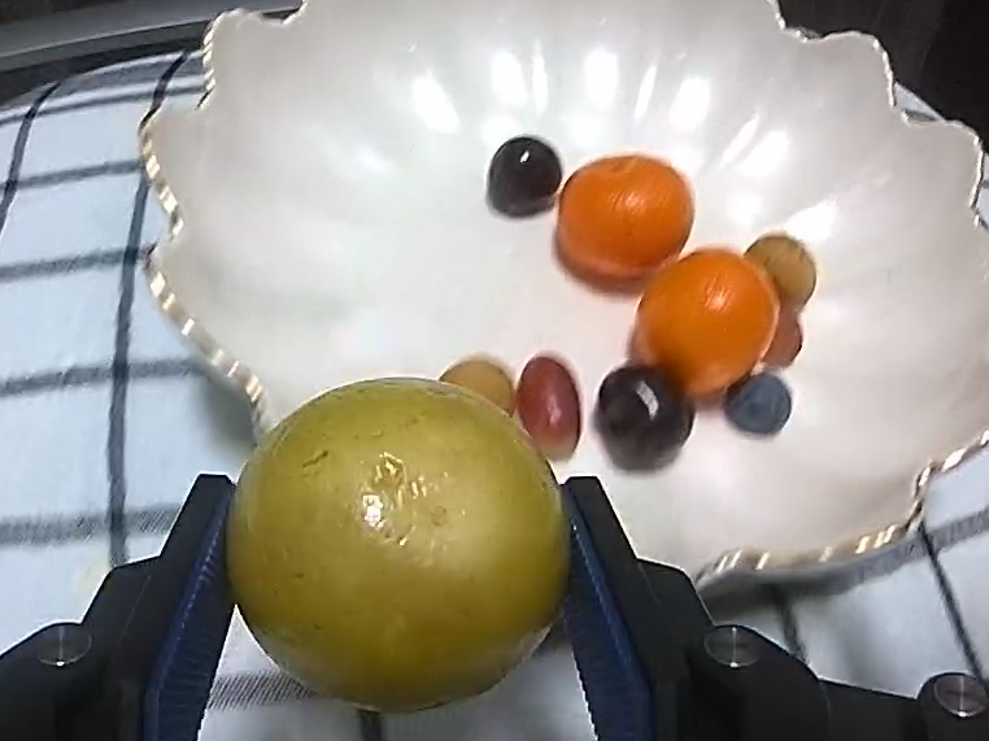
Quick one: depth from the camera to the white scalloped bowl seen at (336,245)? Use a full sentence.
The white scalloped bowl seen at (336,245) is at a depth of 27.6 centimeters.
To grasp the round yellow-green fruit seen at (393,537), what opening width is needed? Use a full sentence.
The breadth of the round yellow-green fruit seen at (393,537) is about 4.3 centimeters.
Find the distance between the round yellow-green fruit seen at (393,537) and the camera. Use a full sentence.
The photo places the round yellow-green fruit seen at (393,537) at a depth of 8.7 centimeters.
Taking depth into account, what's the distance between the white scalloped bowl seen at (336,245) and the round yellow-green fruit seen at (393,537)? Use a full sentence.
As the crow flies, the white scalloped bowl seen at (336,245) to the round yellow-green fruit seen at (393,537) is 19.5 centimeters.
